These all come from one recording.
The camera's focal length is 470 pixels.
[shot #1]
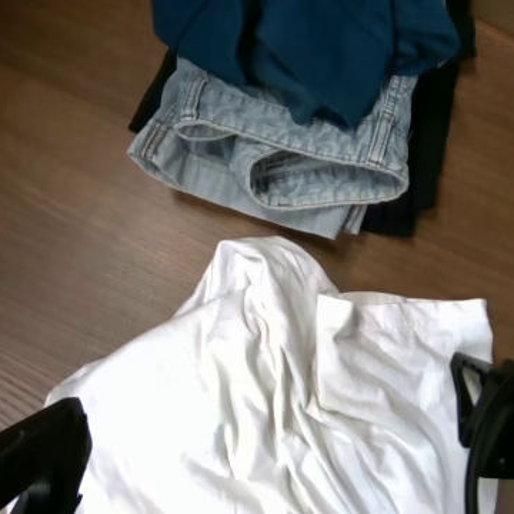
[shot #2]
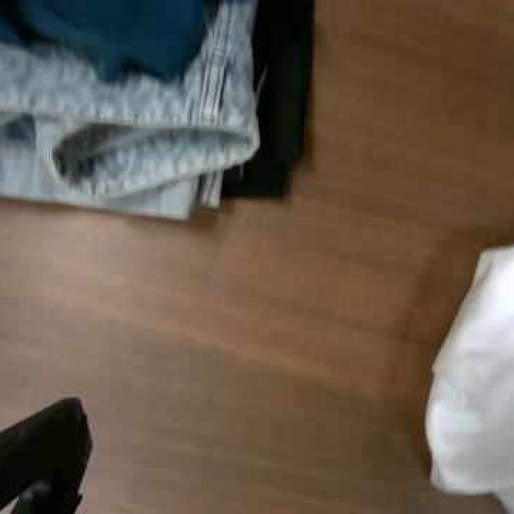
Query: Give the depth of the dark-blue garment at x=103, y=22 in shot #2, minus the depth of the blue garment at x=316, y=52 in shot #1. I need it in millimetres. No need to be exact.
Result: -80 mm
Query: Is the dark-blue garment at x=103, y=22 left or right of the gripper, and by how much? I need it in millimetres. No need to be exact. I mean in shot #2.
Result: Left 124 mm
